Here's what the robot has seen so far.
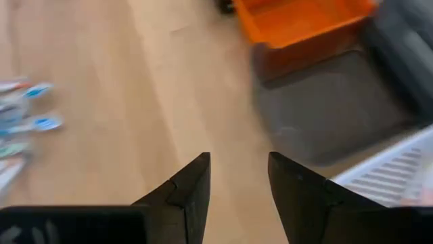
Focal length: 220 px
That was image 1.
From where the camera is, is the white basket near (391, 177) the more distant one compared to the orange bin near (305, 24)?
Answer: no
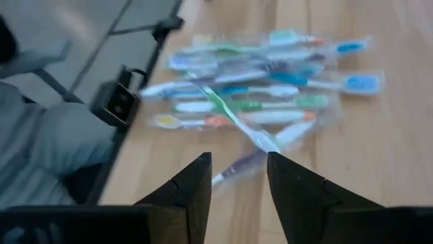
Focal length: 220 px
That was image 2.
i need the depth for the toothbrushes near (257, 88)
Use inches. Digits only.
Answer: 9.6
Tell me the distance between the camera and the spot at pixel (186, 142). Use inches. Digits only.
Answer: 10.1
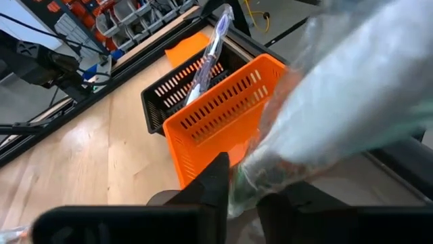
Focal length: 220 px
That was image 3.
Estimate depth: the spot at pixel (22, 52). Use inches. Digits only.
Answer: 16.6
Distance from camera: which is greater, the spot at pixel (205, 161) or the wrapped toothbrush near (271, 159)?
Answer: spot at pixel (205, 161)
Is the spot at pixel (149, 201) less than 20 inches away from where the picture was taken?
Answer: yes
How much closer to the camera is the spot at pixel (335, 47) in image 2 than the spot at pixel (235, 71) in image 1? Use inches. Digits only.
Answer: 3.0
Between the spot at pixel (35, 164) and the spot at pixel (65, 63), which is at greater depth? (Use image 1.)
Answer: spot at pixel (65, 63)
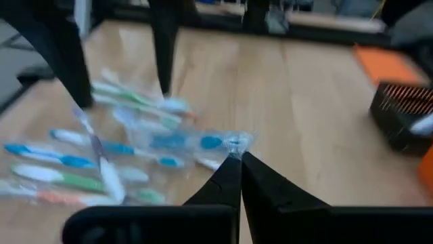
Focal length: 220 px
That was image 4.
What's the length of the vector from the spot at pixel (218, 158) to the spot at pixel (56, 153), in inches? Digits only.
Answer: 7.8
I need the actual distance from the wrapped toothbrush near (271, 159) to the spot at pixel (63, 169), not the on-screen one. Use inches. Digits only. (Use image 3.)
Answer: 18.8
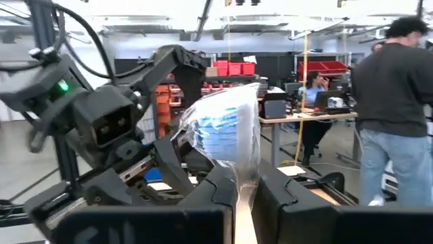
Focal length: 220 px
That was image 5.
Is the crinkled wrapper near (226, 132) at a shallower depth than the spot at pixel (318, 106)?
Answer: yes
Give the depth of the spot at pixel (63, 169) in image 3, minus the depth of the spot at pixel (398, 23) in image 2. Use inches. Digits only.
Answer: 6.7
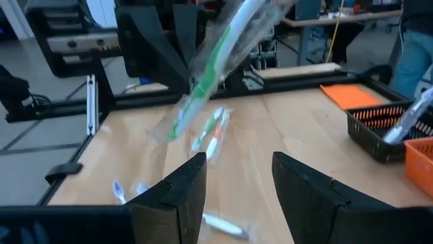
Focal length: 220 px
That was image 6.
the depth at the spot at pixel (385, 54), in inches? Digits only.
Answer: 118.1
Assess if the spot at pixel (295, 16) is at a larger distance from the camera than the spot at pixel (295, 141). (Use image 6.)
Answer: yes
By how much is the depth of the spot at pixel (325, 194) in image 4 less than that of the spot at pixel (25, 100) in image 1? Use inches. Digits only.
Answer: 1.9
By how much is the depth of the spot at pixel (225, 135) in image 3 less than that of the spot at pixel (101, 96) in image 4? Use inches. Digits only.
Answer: 2.1
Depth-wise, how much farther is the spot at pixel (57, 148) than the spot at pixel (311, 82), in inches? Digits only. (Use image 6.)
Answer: 50.9
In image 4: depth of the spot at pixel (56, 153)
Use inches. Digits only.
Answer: 10.3
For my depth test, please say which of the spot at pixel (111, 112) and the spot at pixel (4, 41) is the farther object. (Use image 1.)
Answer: spot at pixel (4, 41)
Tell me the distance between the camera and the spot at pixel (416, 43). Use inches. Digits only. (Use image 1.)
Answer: 9.6
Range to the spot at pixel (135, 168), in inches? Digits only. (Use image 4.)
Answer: 10.1
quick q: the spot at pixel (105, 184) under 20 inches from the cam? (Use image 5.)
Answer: yes
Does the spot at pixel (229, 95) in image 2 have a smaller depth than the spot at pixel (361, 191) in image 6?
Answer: yes
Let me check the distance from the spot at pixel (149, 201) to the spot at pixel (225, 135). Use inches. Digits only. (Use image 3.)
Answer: 4.8
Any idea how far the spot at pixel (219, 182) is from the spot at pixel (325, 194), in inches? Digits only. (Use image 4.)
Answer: 9.2
